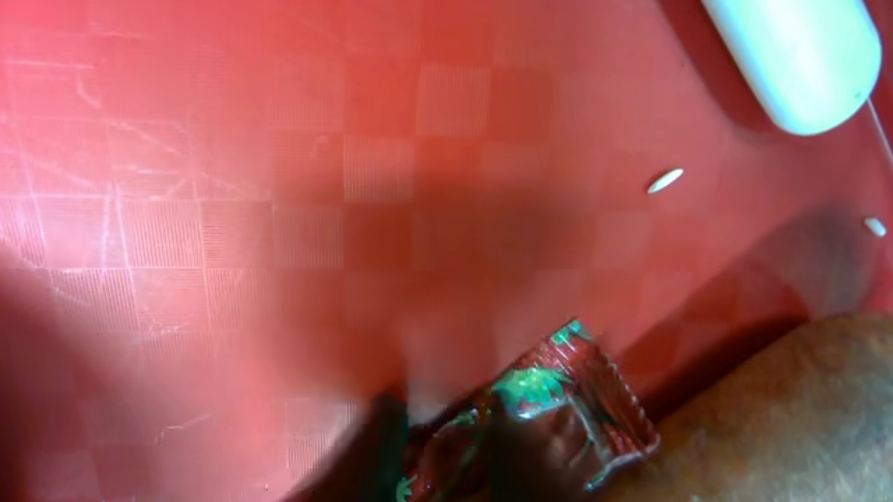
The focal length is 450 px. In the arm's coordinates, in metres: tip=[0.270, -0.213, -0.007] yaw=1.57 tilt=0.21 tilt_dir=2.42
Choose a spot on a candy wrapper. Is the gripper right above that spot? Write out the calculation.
Candy wrapper: pixel (565, 409)
Spot straight below the gripper: (440, 401)
Offset right in the image: about 0.024 m
Offset up in the image: about 0.004 m
Image right, in the arm's axes = (cos(yaw), sin(yaw)) = (cos(1.57), sin(1.57)) = (0.001, 1.000)
Image up, in the arm's axes = (-sin(yaw), cos(yaw)) = (-1.000, 0.001)
Move = offset right * image right + offset up * image up = 0.024 * (0.001, 1.000) + 0.004 * (-1.000, 0.001) = (-0.004, 0.024) m
Goal = tip + move = (0.270, -0.213) + (-0.004, 0.024) = (0.266, -0.189) m
Distance to move = sqrt((-0.004)^2 + 0.024^2) = 0.024 m
Lined up (within 0.02 m)? 0.024 >= 0.02, so no
